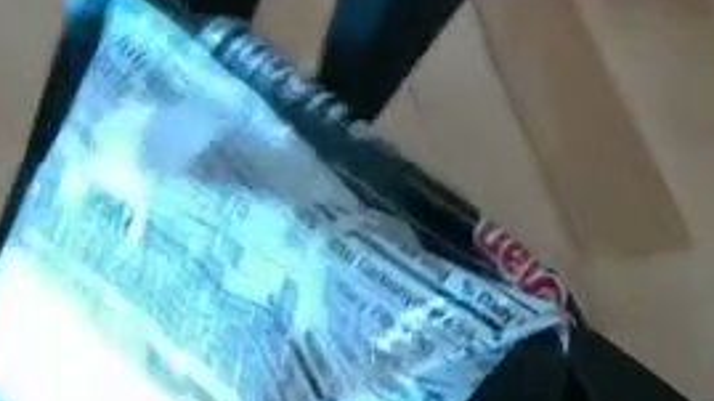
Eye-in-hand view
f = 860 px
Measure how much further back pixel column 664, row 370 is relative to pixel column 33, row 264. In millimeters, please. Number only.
57
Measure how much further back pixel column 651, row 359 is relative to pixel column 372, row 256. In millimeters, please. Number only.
101
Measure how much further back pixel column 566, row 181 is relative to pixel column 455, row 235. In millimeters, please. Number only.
151
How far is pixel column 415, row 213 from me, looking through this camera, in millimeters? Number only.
120
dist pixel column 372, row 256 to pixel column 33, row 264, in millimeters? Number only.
72
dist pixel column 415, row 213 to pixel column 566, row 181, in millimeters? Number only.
159
